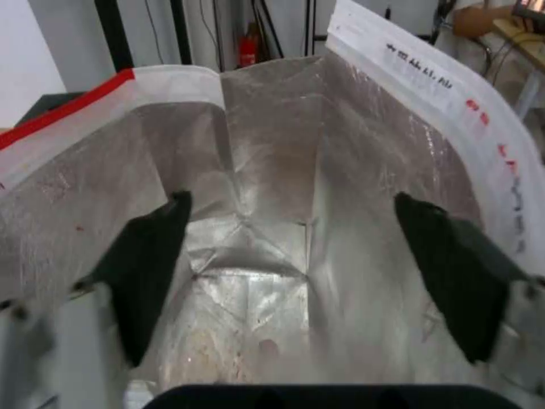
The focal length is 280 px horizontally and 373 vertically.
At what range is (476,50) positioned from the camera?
1.322m

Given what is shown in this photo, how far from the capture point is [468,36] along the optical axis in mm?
1408

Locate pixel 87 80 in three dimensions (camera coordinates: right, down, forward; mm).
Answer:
(-543, -273, 794)

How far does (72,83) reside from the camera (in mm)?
745

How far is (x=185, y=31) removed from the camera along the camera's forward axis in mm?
1312

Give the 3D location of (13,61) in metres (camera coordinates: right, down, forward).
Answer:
(-0.655, -0.274, 0.690)

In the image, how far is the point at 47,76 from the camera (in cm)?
70.7

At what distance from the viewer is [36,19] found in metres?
0.640

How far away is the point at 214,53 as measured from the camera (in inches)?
72.91

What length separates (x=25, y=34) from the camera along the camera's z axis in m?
0.655

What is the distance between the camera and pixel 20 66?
0.696 m
